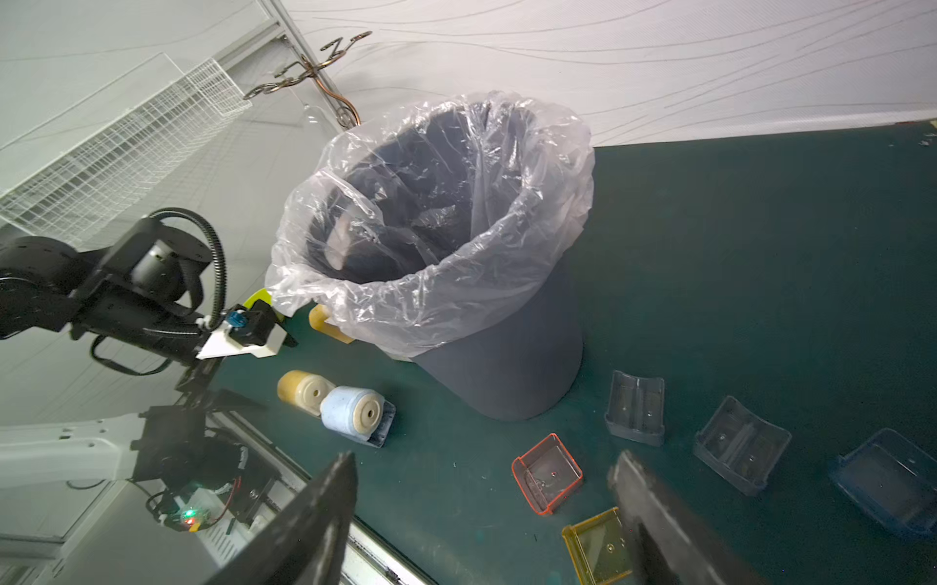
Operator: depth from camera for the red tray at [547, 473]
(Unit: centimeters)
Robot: 37.5 cm.
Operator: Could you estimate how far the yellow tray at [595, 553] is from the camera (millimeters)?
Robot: 318 mm.
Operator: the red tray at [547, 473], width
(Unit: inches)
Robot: 2.7 in.
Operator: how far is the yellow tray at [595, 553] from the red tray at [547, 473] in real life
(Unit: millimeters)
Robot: 79 mm.
